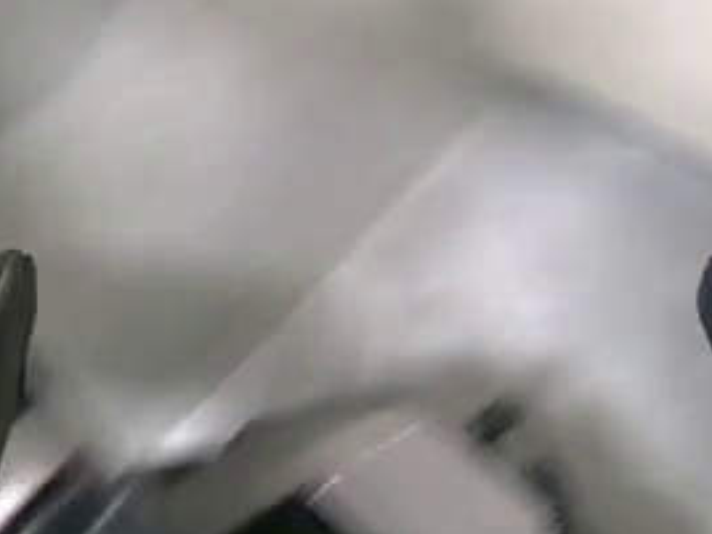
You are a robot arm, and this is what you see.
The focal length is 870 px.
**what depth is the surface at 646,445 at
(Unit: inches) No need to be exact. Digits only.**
33

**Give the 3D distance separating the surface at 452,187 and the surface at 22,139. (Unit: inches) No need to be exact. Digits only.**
20

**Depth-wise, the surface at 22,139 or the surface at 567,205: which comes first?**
surface at 22,139

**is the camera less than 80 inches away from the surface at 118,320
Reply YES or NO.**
YES

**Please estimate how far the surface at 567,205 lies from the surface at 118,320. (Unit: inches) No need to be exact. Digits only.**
20

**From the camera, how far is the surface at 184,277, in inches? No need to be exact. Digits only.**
37

